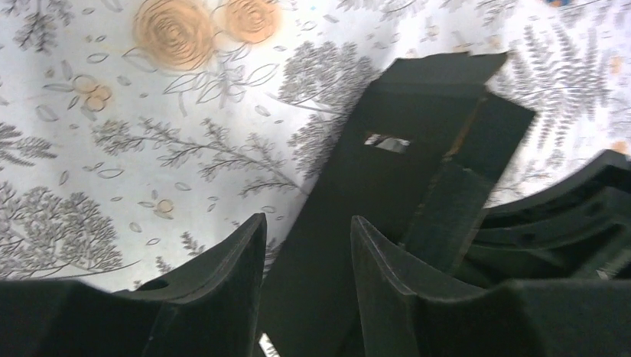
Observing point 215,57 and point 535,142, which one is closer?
point 215,57

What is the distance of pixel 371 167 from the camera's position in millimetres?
174

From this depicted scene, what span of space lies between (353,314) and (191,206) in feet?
0.35

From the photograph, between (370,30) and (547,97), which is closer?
(370,30)

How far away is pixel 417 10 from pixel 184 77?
15.3 cm

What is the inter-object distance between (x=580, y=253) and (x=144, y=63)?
22.8cm

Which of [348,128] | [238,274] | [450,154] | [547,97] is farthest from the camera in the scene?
[547,97]

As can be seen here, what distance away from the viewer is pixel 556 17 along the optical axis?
0.26m

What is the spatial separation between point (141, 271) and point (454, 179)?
0.559 feet

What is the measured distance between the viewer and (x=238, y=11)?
179 mm

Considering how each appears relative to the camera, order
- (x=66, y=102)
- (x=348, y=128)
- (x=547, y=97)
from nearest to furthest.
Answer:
(x=66, y=102) < (x=348, y=128) < (x=547, y=97)

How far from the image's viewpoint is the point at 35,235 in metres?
0.16

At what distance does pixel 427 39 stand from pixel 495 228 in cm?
13.0

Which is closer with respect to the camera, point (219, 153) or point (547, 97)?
point (219, 153)

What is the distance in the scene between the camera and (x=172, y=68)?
0.17 metres

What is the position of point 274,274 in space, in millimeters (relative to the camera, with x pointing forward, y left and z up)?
(203, 26, -60)

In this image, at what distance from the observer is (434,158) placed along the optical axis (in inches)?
5.65

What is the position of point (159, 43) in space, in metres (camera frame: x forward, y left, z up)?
(0.168, 0.080, 0.070)

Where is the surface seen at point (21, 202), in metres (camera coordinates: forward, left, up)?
(0.159, 0.144, -0.012)

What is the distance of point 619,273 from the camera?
13.7 centimetres

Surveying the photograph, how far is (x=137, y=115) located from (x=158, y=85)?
0.02 m

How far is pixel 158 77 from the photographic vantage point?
17.1cm

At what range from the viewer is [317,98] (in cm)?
20.2
